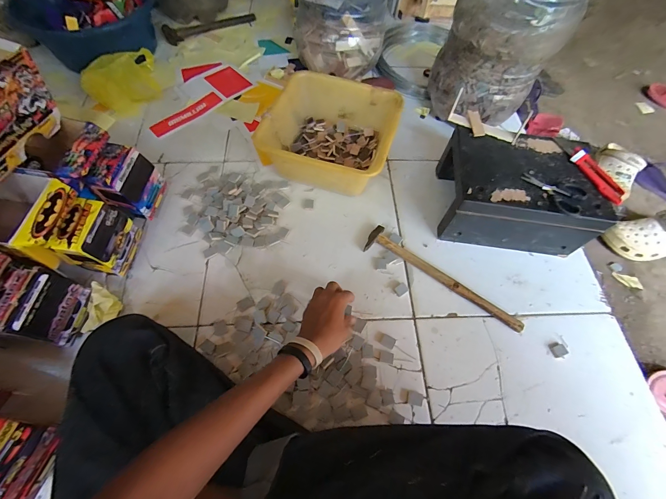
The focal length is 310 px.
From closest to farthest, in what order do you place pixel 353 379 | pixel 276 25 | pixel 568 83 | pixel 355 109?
pixel 353 379, pixel 355 109, pixel 276 25, pixel 568 83

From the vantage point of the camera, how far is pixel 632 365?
0.56 metres

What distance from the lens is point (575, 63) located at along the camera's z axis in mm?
1248

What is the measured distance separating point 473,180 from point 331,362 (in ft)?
1.37

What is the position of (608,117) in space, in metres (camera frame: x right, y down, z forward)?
(0.994, -0.475, 1.127)

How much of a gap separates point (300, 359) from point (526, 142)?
1.983ft

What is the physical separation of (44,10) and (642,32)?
8.029ft

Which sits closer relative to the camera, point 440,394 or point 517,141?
point 440,394

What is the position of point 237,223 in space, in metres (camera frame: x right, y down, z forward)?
(-0.198, -0.055, 0.650)

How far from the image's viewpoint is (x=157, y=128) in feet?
2.58

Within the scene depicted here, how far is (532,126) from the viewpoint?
0.96 meters

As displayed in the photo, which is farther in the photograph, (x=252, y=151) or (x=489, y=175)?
(x=252, y=151)

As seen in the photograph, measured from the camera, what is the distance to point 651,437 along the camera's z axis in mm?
509

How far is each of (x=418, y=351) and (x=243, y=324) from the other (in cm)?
31.8

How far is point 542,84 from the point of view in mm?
1055

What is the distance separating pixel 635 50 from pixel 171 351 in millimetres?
2176

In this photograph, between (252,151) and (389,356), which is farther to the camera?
(252,151)

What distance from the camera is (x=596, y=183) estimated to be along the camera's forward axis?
0.58 metres

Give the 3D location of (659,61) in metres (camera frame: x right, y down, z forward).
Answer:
(1.430, -0.827, 1.371)

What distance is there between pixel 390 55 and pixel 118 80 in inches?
29.99

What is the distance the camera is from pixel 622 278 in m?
0.75

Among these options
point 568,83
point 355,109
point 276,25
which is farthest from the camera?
point 568,83

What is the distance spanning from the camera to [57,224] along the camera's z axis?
0.49 meters
